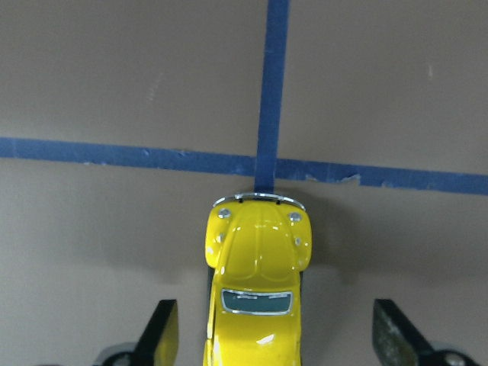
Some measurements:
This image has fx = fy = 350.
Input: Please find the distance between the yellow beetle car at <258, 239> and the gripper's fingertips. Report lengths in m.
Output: 0.037 meters
